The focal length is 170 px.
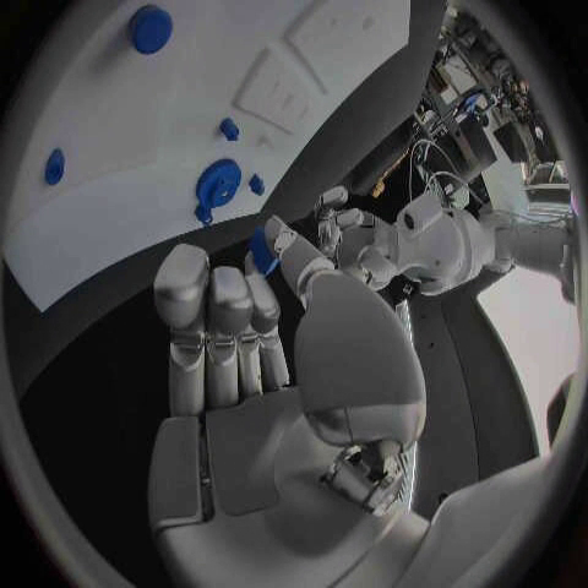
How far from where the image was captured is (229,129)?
0.367 ft

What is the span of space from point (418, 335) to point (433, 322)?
228mm

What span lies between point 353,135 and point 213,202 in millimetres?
343

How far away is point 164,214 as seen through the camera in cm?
14.8

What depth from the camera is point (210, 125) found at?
0.11 meters

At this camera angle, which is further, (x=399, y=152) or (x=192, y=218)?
(x=399, y=152)

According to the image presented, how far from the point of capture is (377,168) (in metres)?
1.02

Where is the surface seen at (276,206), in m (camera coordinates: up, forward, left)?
(0.171, 0.385, 0.031)

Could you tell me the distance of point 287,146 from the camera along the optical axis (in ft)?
0.67

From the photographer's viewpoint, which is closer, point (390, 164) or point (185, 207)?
point (185, 207)

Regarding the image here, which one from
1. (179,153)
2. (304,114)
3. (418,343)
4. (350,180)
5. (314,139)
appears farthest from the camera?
(418,343)

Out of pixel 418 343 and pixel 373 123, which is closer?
pixel 373 123

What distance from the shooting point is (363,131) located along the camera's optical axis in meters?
0.30

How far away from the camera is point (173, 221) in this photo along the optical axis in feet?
0.55

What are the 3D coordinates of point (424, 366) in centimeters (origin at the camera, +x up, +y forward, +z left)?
(-64.0, 134.0, -146.5)

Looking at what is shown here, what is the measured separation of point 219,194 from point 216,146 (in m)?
0.05

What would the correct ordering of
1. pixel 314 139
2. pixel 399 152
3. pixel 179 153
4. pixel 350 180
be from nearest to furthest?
1. pixel 179 153
2. pixel 314 139
3. pixel 399 152
4. pixel 350 180

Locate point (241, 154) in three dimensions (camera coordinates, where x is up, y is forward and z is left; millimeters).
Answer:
(132, 165, 55)

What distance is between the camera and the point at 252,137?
0.497ft

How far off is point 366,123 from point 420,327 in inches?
84.30

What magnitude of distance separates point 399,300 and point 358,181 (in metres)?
1.84

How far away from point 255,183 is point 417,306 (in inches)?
100.12

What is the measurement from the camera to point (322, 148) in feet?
0.93
